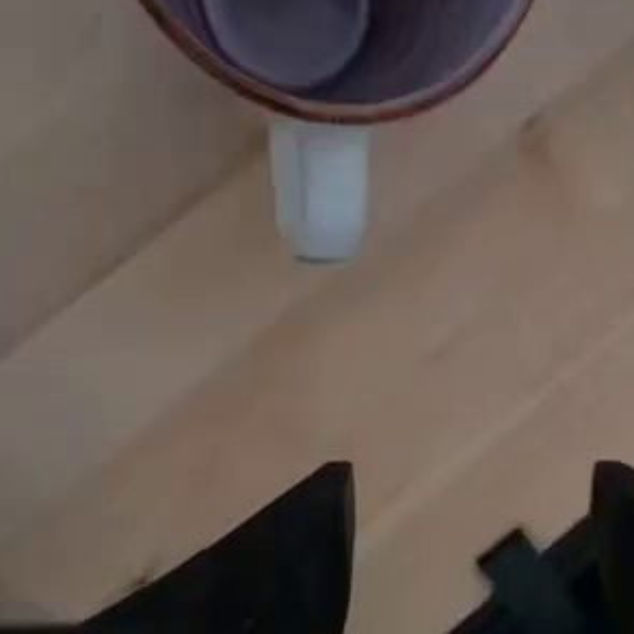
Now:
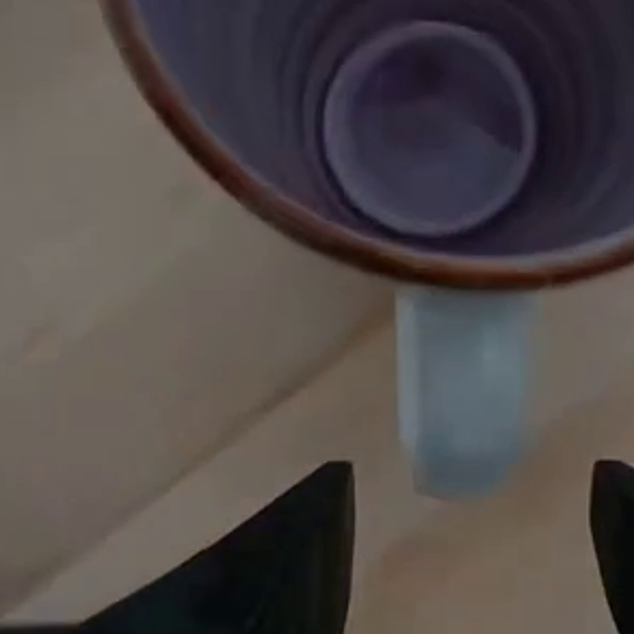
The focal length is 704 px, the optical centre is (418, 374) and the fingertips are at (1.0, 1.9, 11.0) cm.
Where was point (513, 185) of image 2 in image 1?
[355, 43]
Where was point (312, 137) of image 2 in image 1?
[194, 3]
